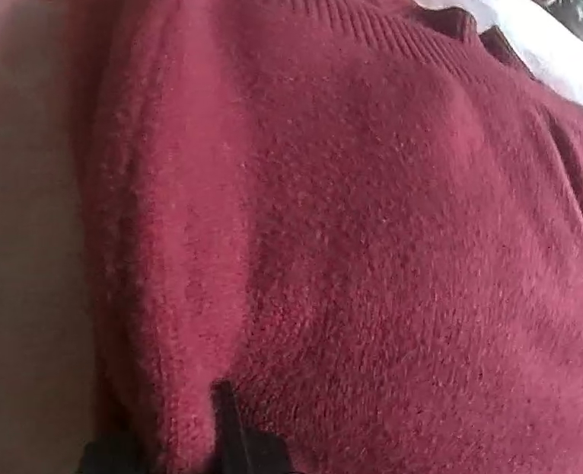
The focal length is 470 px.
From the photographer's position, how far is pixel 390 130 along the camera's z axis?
0.583 feet

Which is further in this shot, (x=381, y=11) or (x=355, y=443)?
(x=381, y=11)

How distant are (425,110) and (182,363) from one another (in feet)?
0.49

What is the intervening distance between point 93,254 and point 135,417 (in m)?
0.04

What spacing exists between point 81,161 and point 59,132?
0.02m

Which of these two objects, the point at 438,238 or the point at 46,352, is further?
the point at 438,238

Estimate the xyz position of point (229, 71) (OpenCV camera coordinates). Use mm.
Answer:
(-21, -63, 169)

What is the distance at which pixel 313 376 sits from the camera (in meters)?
0.12

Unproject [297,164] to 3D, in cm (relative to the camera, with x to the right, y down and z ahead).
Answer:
(0.3, -2.4, 15.6)

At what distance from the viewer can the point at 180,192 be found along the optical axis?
0.417 ft

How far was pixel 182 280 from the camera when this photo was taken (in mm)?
114

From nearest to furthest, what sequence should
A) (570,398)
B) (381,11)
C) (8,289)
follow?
(8,289), (570,398), (381,11)

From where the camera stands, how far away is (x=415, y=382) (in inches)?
5.25

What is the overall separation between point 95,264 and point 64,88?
95 mm

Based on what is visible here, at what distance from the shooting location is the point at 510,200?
0.19 meters

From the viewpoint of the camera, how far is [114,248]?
0.11 metres

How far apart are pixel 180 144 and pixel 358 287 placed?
68 mm

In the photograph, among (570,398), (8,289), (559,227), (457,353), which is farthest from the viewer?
(559,227)

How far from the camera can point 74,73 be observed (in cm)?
16.9

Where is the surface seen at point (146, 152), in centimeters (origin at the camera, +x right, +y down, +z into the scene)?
(-4.0, -2.4, 12.5)

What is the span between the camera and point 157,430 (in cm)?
9.1

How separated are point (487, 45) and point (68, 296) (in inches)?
13.77

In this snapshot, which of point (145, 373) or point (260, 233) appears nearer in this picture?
point (145, 373)
